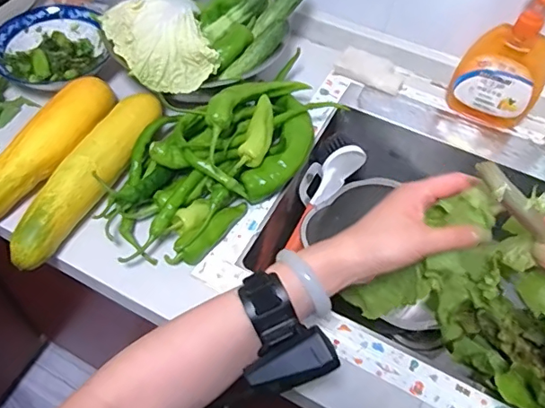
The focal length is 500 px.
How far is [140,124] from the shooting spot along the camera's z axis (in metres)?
0.622

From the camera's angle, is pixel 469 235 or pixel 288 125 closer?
pixel 469 235

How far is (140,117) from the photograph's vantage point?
24.64 inches

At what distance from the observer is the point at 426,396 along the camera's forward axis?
51.2 cm

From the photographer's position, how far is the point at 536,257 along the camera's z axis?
0.408 metres

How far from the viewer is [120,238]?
57.6 cm

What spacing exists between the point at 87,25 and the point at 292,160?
1.276ft

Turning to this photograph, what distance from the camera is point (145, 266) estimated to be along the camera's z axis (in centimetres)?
56.6

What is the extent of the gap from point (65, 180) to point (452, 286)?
0.422 metres

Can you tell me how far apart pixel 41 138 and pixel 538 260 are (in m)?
0.519

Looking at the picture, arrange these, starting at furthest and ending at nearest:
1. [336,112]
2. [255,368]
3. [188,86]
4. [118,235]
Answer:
[336,112] → [188,86] → [118,235] → [255,368]

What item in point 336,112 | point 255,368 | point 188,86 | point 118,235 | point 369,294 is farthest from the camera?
point 336,112

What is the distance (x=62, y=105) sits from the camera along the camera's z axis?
23.86 inches

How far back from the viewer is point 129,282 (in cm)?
56.2

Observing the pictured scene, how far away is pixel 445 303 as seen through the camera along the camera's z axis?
19.83 inches

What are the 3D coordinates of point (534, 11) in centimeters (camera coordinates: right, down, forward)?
(31.3, -23.1, 62.9)

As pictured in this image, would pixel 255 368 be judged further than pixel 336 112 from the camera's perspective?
No

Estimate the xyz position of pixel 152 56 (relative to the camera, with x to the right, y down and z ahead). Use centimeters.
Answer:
(-14.7, -18.0, 60.4)

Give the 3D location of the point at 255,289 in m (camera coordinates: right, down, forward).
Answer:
(-0.014, 0.068, 0.400)

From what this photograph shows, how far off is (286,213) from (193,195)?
0.542 feet

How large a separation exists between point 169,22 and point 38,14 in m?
0.258

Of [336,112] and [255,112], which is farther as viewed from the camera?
[336,112]

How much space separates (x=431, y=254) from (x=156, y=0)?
1.536 ft
